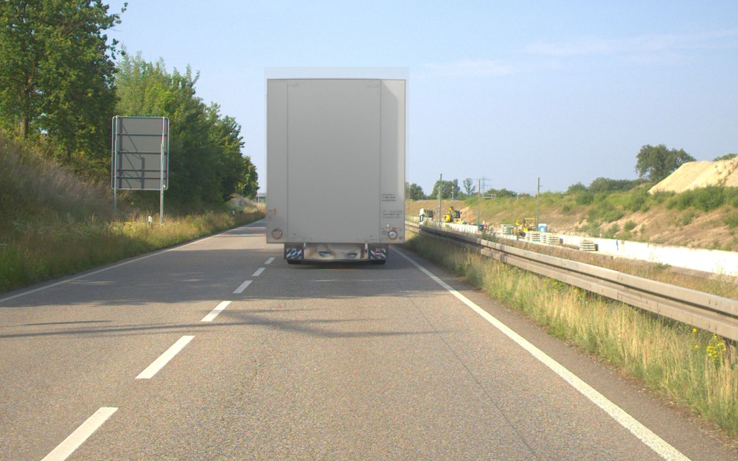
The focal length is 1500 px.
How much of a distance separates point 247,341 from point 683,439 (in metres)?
7.48

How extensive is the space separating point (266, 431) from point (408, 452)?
1.24 metres

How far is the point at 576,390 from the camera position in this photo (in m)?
12.3

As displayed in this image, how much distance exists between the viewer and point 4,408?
11.3 meters

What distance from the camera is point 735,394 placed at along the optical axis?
10.2 metres

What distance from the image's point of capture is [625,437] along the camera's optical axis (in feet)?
32.0

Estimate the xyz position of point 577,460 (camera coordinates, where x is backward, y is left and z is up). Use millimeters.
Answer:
(-8984, -1241, -1365)

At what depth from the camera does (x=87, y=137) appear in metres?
70.4

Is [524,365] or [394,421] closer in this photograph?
[394,421]

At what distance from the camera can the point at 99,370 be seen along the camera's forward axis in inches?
538

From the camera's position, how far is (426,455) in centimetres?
916

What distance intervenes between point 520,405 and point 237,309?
10.1 m

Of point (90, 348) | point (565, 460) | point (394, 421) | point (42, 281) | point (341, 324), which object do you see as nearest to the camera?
point (565, 460)

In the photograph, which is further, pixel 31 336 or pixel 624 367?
pixel 31 336

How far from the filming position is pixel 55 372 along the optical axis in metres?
13.7

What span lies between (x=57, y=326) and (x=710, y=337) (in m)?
8.80

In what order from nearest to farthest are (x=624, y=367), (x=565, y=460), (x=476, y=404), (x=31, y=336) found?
(x=565, y=460) < (x=476, y=404) < (x=624, y=367) < (x=31, y=336)

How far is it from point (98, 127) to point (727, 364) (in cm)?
5888

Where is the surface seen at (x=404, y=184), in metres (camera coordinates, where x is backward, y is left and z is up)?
(-32.98, -0.78, 1.01)

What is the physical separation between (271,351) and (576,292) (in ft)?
18.8

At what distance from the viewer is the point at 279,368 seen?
1373 cm

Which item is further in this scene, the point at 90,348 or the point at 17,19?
the point at 17,19

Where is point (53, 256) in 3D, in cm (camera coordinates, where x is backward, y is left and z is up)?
(-2972, 625, -51)
